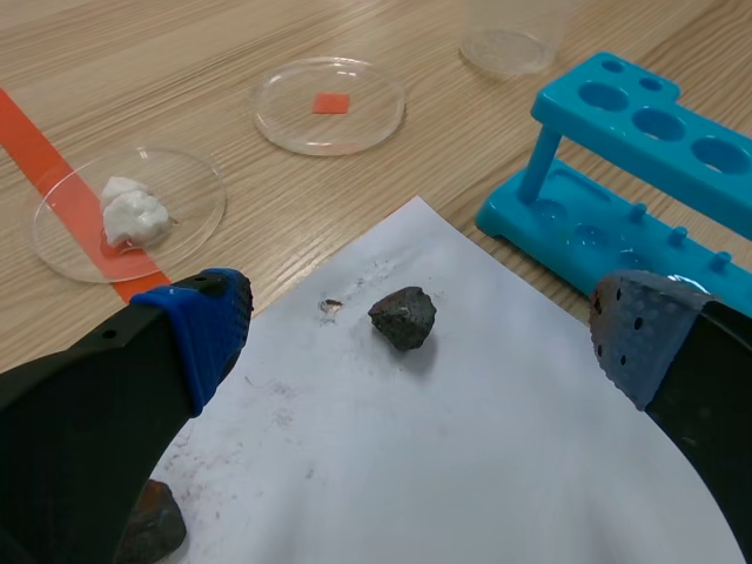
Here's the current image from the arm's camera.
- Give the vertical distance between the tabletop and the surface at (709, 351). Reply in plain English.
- Its height is 96 millimeters.
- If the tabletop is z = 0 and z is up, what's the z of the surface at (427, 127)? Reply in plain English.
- It's 0 millimeters up.
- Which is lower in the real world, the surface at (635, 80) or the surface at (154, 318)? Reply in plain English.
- The surface at (635, 80) is lower.
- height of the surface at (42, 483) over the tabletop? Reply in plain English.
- Its height is 106 millimeters.
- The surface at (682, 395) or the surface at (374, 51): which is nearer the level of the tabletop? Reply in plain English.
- It's the surface at (374, 51).
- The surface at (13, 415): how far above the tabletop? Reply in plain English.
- It's 115 millimeters up.
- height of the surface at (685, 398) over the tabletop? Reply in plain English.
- Its height is 86 millimeters.
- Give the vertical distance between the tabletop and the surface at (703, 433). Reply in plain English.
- It's 85 millimeters up.
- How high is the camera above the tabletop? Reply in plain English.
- It's 170 millimeters up.
